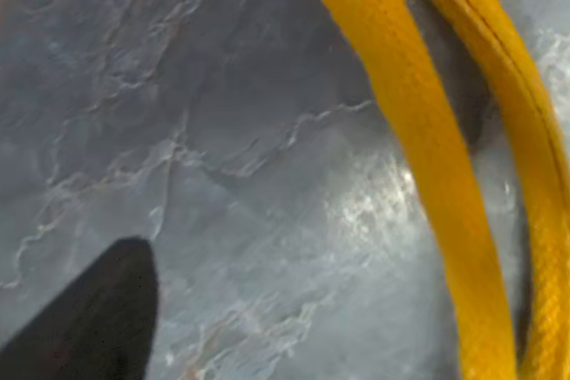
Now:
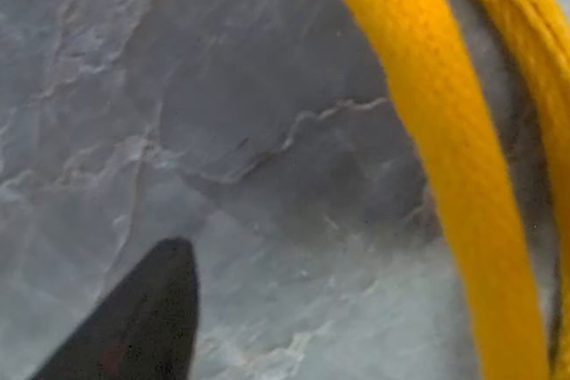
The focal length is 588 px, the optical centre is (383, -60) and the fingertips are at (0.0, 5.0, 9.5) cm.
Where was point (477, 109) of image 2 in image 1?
[438, 99]
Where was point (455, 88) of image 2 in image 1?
[420, 82]
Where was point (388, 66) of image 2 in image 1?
[369, 69]
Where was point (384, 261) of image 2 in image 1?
[375, 238]
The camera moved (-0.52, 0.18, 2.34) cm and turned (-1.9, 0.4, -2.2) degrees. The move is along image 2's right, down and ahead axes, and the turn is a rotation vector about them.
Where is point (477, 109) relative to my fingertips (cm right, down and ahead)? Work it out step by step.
In image 1: (438, 99)
Lens distortion: small
Corrected for the turn = (438, 99) rotated by (1.9, -0.4, 2.2) degrees = (428, 80)
Parallax in x = 428 − 477 = -49 px
Pixels from centre = 428 − 383 = 45 px
Depth = (focal length × move right − pixels from centre × move ahead) ÷ parallax = (588 × (-0.52) − 45 × 2.34) ÷ (-49) = (-305.76 − 105.3) ÷ (-49) = -411.06 ÷ (-49) = 8.4 cm
Right of the camera = (x − centre x) × depth ÷ focal length = (477 − 383) × 8.4 ÷ 588 = 1.3 cm
Down from the camera = (y − centre y) × depth ÷ focal length = (109 − (-60)) × 8.4 ÷ 588 = 2.4 cm
From the fingertips = (right, down, depth) − fingertips = (1.3, 2.4, 8.4) − (0.0, 5.0, 9.5) = (1.3, -2.6, -1.1) cm
Between the fingers? no
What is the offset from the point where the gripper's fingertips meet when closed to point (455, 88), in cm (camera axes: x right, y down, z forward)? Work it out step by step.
In image 1: (420, 82)
Lens distortion: small
Corrected for the turn = (420, 82) rotated by (1.9, -0.4, 2.2) degrees = (411, 63)
Parallax in x = 411 − 455 = -44 px
Pixels from centre = 411 − 383 = 28 px
Depth = (focal length × move right − pixels from centre × move ahead) ÷ parallax = (588 × (-0.52) − 28 × 2.34) ÷ (-44) = (-305.76 − 65.52) ÷ (-44) = -371.28 ÷ (-44) = 8.4 cm
Right of the camera = (x − centre x) × depth ÷ focal length = (455 − 383) × 8.4 ÷ 588 = 1.0 cm
Down from the camera = (y − centre y) × depth ÷ focal length = (88 − (-60)) × 8.4 ÷ 588 = 2.1 cm
From the fingertips = (right, down, depth) − fingertips = (1.0, 2.1, 8.4) − (0.0, 5.0, 9.5) = (1.0, -2.9, -1.1) cm
Between the fingers? no
